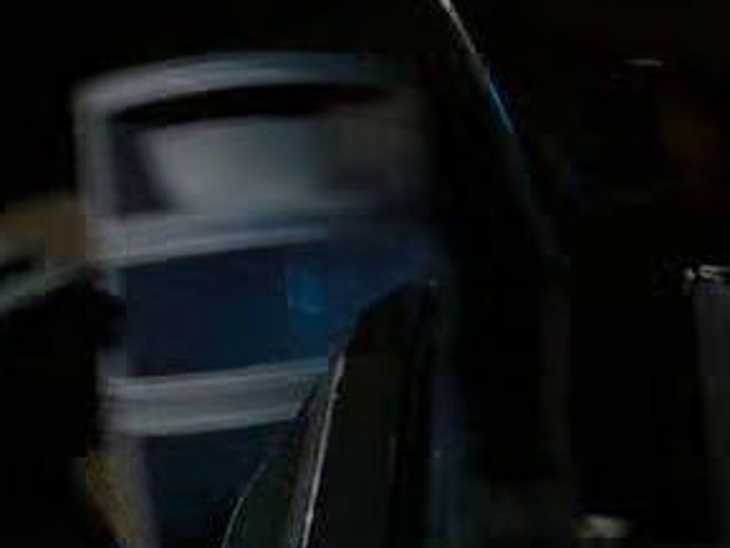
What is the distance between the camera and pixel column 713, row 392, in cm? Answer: 9.5 cm or so.
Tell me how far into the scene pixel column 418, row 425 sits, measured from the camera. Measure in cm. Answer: That's 8.7 cm.
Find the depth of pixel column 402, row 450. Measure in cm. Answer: Depth: 8.3 cm.
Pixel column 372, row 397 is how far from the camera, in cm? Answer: Its depth is about 8.7 cm.
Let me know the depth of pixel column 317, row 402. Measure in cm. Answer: Close to 8.8 cm.
